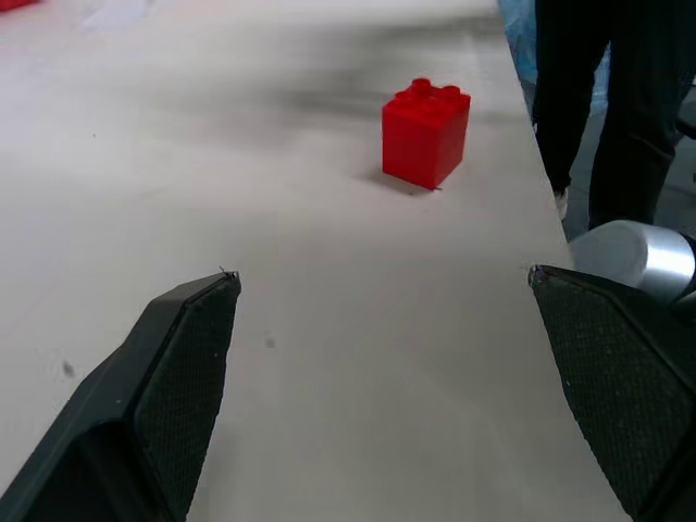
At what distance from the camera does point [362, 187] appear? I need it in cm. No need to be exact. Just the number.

22

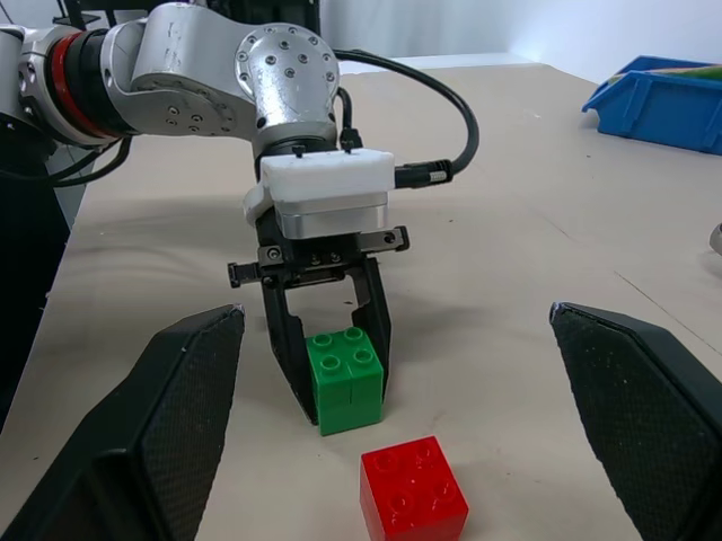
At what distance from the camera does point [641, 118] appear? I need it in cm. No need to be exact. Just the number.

54

